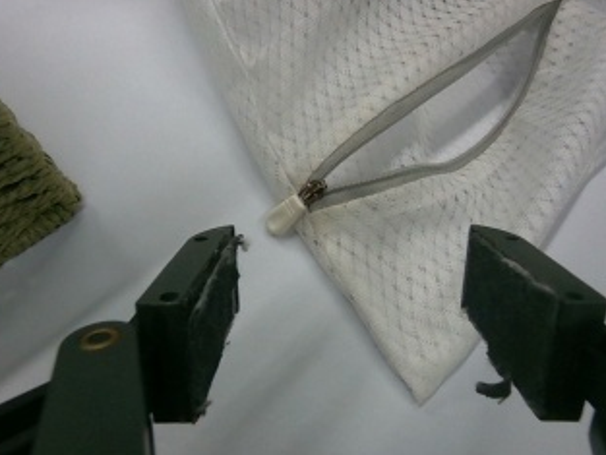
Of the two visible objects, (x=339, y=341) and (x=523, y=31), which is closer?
(x=339, y=341)

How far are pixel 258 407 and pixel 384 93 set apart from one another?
0.13m

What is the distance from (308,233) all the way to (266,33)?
88mm

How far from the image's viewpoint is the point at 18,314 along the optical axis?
0.503 ft

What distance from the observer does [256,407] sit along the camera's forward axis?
144 mm

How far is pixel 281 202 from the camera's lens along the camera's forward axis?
0.18m

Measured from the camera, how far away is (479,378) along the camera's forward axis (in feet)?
0.50

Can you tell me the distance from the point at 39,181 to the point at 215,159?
0.227ft

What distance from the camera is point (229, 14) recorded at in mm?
183

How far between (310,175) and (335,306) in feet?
0.18

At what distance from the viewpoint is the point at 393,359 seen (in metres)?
0.15

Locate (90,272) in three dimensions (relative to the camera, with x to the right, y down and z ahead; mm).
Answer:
(-81, 17, 163)

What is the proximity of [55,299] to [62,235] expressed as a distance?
0.088 ft

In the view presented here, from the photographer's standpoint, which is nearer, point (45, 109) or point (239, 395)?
point (239, 395)

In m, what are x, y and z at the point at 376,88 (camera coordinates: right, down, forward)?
(0.032, -0.060, 0.178)

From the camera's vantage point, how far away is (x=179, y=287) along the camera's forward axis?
0.07 m

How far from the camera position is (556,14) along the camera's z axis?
0.21 m

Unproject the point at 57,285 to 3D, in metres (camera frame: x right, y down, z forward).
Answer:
(-0.091, 0.022, 0.159)

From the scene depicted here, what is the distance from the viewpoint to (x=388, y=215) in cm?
17.1

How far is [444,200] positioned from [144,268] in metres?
0.13
